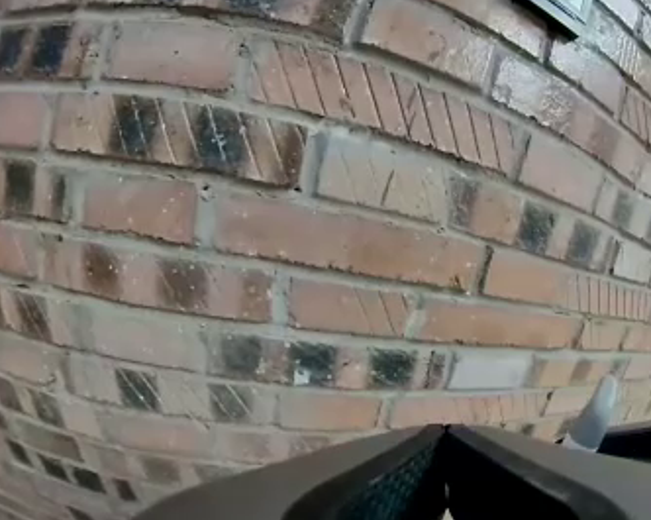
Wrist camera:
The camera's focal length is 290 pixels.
At what distance from the camera does pixel (267, 120) appear? Tell me briefly.
Looks like 233 millimetres.
At what distance from the camera does pixel (632, 222) appear? Tell me briefly.
Looks like 242 millimetres.
At what distance from the camera does pixel (446, 191) appear? Tell me briefly.
Looks like 244 millimetres.
At what distance from the camera does pixel (230, 142) appear? Tell me briefly.
Looks like 237 millimetres.
At what distance from the camera does pixel (604, 252) appear? Tell me briefly.
Looks like 254 millimetres.
At what distance from the camera does pixel (346, 28) appear? Tell me briefly.
Looks like 212 millimetres.
Please give distance of pixel (632, 222) from pixel (446, 191). Tell me briefly.
279 millimetres
Depth to pixel (512, 405), please. Answer in a sentence.
The depth is 312 millimetres.
